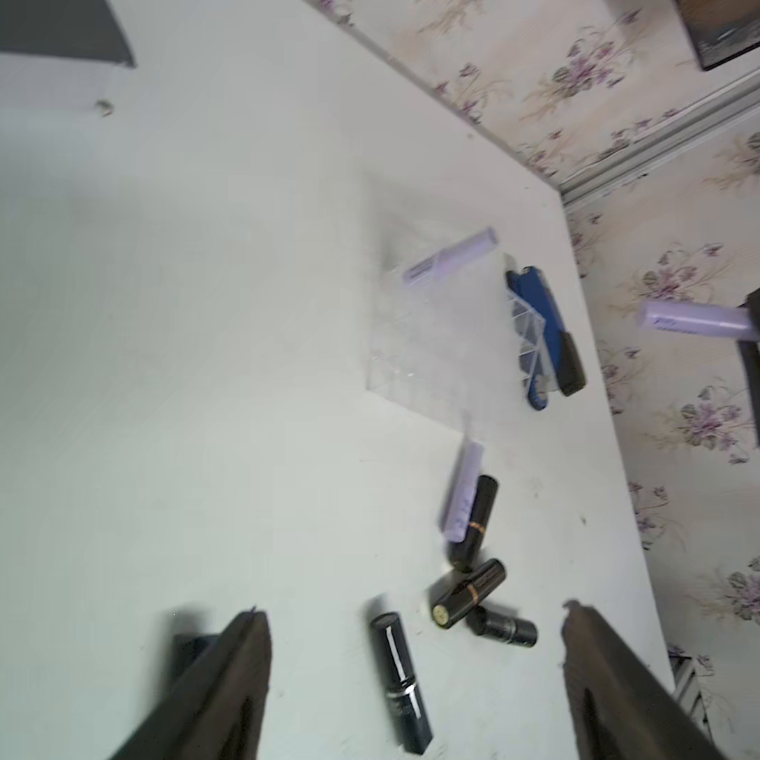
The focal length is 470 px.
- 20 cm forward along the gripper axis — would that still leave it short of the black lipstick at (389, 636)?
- No
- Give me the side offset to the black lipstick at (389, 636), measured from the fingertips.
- Left 0.019 m
